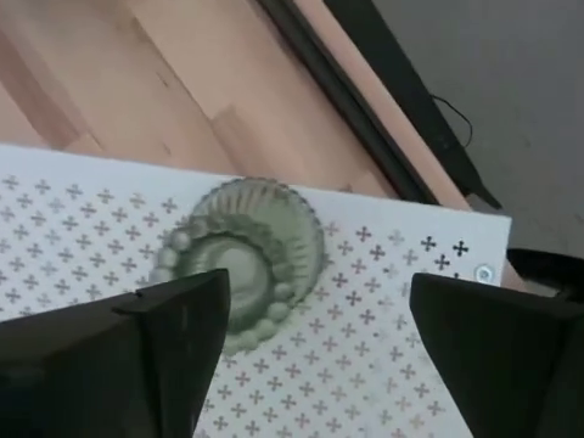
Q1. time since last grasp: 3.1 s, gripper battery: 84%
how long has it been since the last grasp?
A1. it's been 3.1 seconds since the last grasp.

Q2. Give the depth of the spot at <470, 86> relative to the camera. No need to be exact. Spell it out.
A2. One hundred eighteen centimetres.

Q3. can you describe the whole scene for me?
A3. a greenish, see-through glass piece with ridged sides and a bumpy edge sits on a white surface printed with small grey plus signs. two dark gripper fingers come in from the bottom of the view. behind the white surface there's light wood, a long black strip and a grey area.

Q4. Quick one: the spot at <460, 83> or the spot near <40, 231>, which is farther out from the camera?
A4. The spot at <460, 83>.

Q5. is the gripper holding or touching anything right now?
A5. nothing that i can see

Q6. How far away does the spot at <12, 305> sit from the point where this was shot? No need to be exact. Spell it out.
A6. Nineteen centimetres.

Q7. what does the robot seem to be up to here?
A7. it looks like it's lining up to pick up or has just let go of something on the patterned surface, though one frame can't say which.

